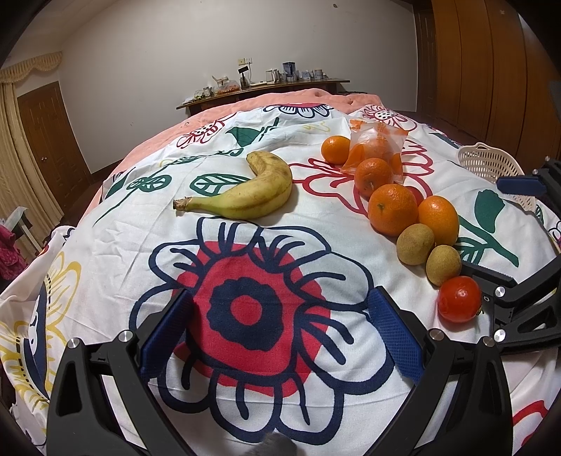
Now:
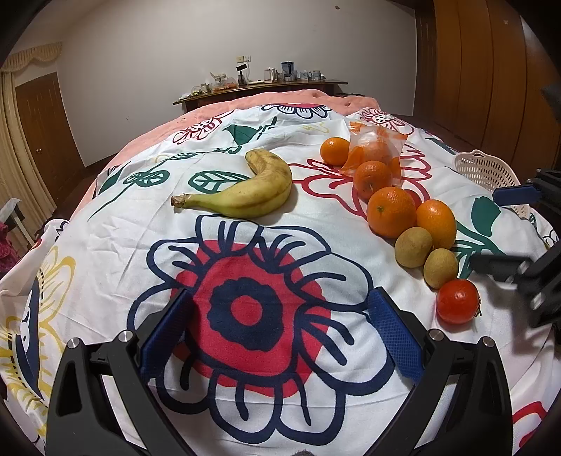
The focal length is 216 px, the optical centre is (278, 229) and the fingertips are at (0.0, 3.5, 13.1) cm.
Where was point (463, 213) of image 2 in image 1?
[466, 208]
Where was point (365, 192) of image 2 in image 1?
[365, 190]
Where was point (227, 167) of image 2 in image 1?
[228, 169]
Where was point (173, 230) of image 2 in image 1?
[175, 233]
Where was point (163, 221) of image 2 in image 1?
[165, 225]
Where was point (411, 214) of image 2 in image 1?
[412, 211]
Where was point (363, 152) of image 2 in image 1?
[363, 149]
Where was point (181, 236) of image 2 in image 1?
[182, 238]
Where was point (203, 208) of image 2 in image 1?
[204, 211]
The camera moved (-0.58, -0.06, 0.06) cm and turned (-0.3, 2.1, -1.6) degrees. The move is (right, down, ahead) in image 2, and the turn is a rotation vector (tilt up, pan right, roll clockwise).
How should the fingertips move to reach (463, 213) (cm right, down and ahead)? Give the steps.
Same point in image 1: (466, 208)
Lens distortion: large, but it has little effect on this depth
With the camera's turn undone = (466, 208) rotated by (0.3, -2.1, 1.6) degrees = (453, 213)
Disparity in x = 453 - 463 = -10 px
Pixels from centre = 453 - 278 = 175 px
Depth = (focal length * move right - pixels from centre * move ahead) / disparity = (216 * (-0.58) - 175 * 0.06) / (-10) = (-125.28 - 10.5) / (-10) = -135.78 / (-10) = 13.6 cm
Right of the camera ≈ 16.1 cm
Down from the camera ≈ -1.4 cm
From the fingertips = (right, down, depth) - fingertips = (16.1, -1.4, 13.6) - (0.0, 3.5, 13.1) = (16.1, -4.9, 0.5) cm
Would closing now pinch that exact spot? no
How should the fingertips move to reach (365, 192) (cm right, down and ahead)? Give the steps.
Same point in image 1: (365, 190)
Lens distortion: small
With the camera's turn undone = (365, 190) rotated by (0.3, -2.1, 1.6) degrees = (357, 192)
Disparity in x = 357 - 365 = -8 px, too small to triangulate
Depth ≈ 19.2 cm
Right of the camera ≈ 8.3 cm
Down from the camera ≈ -3.6 cm
From the fingertips = (right, down, depth) - fingertips = (8.3, -3.6, 19.2) - (0.0, 3.5, 13.1) = (8.3, -7.1, 6.1) cm
Would closing now pinch that exact spot? no
